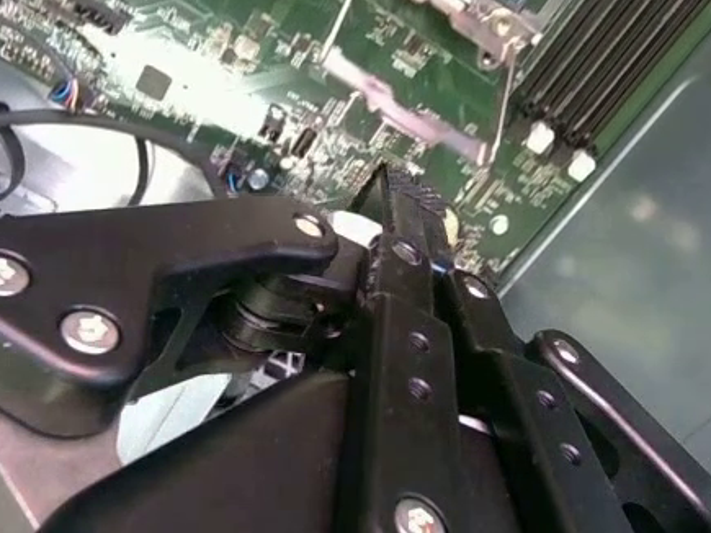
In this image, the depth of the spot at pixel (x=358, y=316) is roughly 10.7 cm.
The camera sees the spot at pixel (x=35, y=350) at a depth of 6.6 cm.
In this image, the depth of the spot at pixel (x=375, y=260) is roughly 12.2 cm.
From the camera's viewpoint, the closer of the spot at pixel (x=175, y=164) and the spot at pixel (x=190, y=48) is the spot at pixel (x=190, y=48).
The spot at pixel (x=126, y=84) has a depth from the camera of 23.9 cm.
